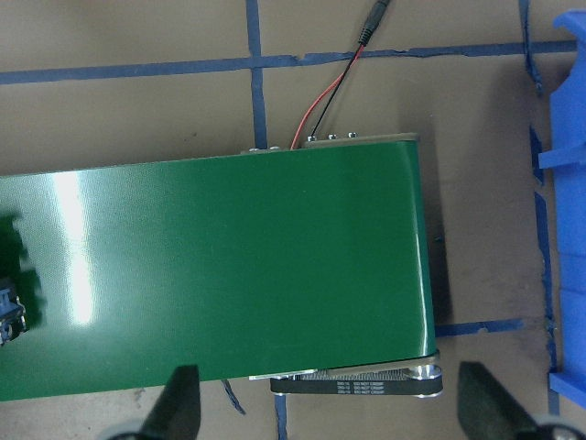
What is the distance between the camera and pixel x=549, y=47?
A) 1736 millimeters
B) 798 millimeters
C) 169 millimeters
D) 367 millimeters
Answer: D
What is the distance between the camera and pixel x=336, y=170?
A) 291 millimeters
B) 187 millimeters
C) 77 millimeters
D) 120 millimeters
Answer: A
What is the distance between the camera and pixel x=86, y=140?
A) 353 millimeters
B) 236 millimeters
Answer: A
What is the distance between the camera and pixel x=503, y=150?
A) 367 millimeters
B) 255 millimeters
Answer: A
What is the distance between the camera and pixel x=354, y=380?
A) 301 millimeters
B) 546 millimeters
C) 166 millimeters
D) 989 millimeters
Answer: A
